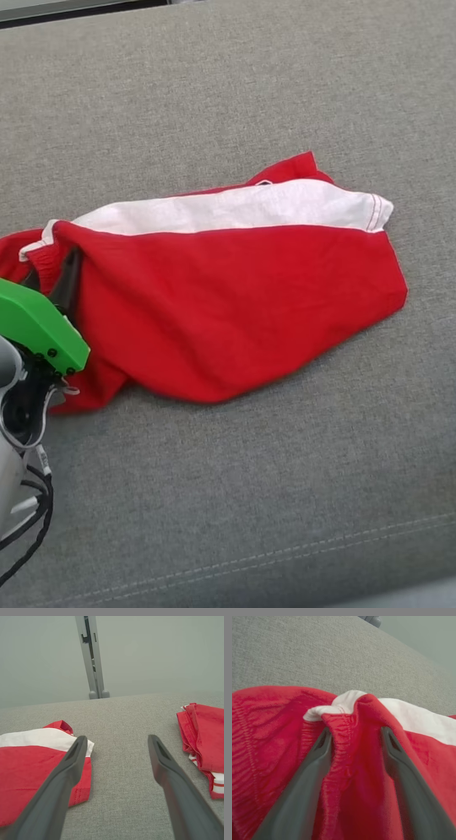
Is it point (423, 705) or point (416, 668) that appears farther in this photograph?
point (416, 668)

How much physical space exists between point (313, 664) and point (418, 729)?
0.119 meters

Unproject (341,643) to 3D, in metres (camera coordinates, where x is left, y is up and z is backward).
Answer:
(0.003, 0.106, -0.185)

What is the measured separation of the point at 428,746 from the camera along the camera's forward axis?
0.128m

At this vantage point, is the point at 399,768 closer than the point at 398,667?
Yes

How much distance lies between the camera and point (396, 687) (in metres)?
0.204

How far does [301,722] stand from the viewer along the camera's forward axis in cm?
10.3

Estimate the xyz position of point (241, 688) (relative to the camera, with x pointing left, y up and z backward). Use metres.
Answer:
(0.075, 0.029, -0.112)

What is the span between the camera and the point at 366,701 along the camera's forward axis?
101 mm

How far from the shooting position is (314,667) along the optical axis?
0.492 feet

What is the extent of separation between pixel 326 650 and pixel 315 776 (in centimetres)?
14.5

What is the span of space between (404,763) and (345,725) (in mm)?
42

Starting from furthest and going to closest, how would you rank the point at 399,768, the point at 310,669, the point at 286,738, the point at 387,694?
the point at 387,694, the point at 310,669, the point at 286,738, the point at 399,768

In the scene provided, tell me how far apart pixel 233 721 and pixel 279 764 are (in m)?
0.035

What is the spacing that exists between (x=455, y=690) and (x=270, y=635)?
370 millimetres

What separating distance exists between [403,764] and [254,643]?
5.98 inches

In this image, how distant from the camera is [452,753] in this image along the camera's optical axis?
13.6 cm

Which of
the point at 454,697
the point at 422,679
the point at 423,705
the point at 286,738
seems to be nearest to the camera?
the point at 286,738

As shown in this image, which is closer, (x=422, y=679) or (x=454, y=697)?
(x=422, y=679)

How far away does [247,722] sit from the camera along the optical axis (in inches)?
3.22

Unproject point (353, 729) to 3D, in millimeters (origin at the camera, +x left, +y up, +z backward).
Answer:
(-7, -1, -100)

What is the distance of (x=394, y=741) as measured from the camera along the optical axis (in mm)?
86

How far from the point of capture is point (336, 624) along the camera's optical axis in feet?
0.656
